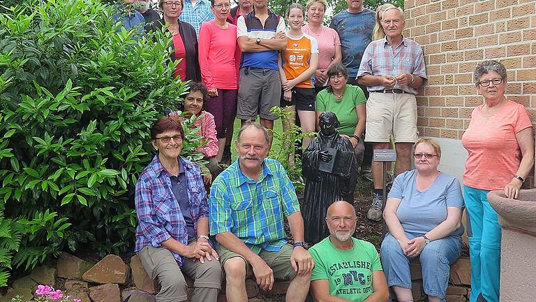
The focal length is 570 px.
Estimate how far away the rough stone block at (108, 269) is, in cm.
434.8
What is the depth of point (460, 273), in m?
4.871
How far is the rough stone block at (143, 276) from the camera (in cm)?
431.2
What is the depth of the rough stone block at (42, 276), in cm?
435.9
